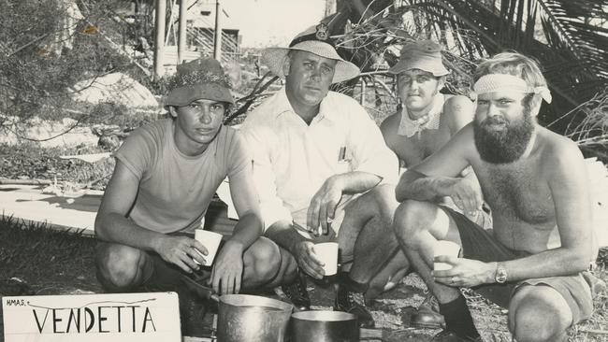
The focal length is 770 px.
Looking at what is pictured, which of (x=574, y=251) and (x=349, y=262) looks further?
(x=349, y=262)

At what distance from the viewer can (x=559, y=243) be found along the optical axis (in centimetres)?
371

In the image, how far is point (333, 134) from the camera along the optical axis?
4.62m

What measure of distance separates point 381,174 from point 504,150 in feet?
3.22

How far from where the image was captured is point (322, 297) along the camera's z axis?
17.2 ft

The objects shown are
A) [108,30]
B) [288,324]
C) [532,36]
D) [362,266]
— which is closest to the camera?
[288,324]

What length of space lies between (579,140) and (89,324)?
4.01 m

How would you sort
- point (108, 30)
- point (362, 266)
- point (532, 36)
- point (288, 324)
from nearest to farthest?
1. point (288, 324)
2. point (362, 266)
3. point (532, 36)
4. point (108, 30)

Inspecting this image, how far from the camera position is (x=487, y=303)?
5.09 meters

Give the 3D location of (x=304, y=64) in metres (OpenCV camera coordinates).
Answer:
(0.00, -0.64, 4.60)

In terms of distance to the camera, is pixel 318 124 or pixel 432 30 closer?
pixel 318 124

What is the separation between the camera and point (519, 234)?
382 centimetres

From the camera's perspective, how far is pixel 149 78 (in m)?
15.7

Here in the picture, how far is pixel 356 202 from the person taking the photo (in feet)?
14.9

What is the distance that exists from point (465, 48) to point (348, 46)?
0.97 metres

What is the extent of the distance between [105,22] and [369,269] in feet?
17.6

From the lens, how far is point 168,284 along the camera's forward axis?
410 cm

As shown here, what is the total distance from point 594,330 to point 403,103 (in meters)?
1.74

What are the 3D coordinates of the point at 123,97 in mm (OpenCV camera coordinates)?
(-2622, -1064, 11195)

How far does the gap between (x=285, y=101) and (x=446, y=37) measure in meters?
2.29

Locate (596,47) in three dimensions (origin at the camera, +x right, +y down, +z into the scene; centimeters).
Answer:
(218, -92, 577)

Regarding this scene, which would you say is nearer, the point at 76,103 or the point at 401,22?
the point at 401,22

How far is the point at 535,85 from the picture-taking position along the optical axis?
3721 mm
